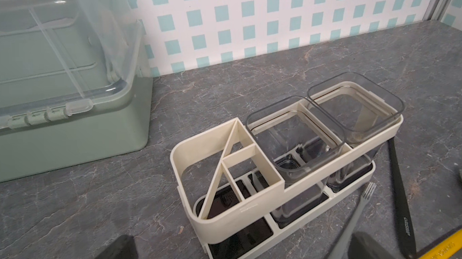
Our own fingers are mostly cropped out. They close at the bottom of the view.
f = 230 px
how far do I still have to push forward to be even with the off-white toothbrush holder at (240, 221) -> around 5.6 cm
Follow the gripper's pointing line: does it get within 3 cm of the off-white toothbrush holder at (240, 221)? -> nope
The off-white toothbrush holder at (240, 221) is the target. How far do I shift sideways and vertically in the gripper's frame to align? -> left 0.1 cm, then down 5.1 cm
